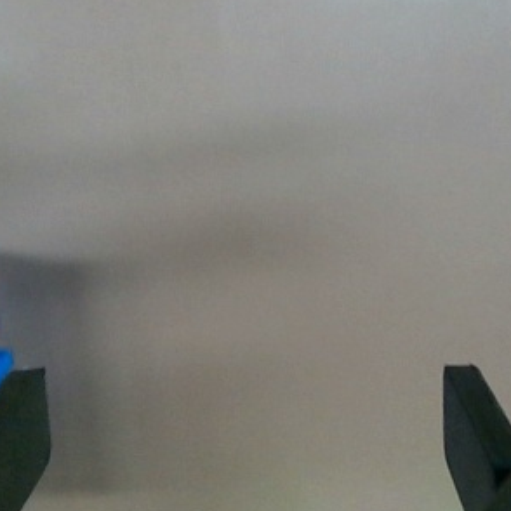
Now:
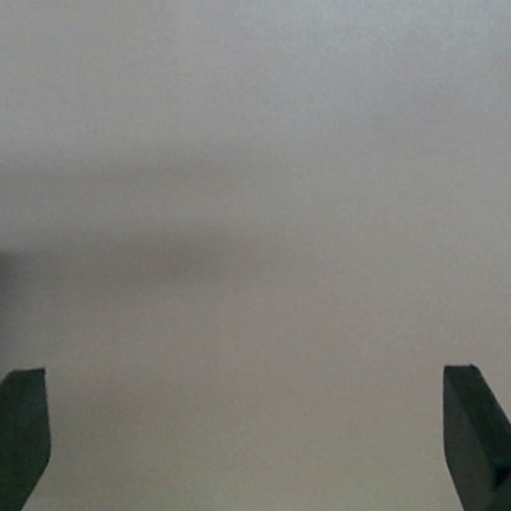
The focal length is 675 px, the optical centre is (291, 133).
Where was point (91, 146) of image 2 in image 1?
[148, 151]
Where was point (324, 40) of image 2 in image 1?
[368, 19]
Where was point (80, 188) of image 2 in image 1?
[142, 193]
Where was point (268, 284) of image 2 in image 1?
[337, 270]
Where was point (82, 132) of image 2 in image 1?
[138, 138]
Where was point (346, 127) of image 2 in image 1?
[400, 105]
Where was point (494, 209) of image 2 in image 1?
out of view
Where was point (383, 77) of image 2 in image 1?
[433, 50]
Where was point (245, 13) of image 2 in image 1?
[285, 0]
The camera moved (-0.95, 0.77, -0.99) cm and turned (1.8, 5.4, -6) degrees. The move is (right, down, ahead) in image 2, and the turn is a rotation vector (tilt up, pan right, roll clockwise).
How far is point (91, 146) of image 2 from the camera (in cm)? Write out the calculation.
In image 1: (148, 151)
Lens distortion: small
With the camera's turn undone = (148, 151) rotated by (-1.8, -5.4, 6) degrees = (78, 154)
Disparity in x = 78 - 91 = -13 px
Pixels from centre = 78 - 291 = -213 px
Depth = (focal length × move right - pixels from centre × move ahead) / disparity = (675 × (-0.95) - (-213) × (-0.99)) / (-13) = (-641.25 - 210.87) / (-13) = -852.12 / (-13) = 65.5 cm
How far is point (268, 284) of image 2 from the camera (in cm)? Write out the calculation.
In image 1: (337, 270)
Lens distortion: small
With the camera's turn undone = (337, 270) rotated by (-1.8, -5.4, 6) degrees = (258, 293)
Disparity in x = 258 - 268 = -10 px
Pixels from centre = 258 - 291 = -33 px
Depth = (focal length × move right - pixels from centre × move ahead) / disparity = (675 × (-0.95) - (-33) × (-0.99)) / (-10) = (-641.25 - 32.67) / (-10) = -673.92 / (-10) = 67.4 cm
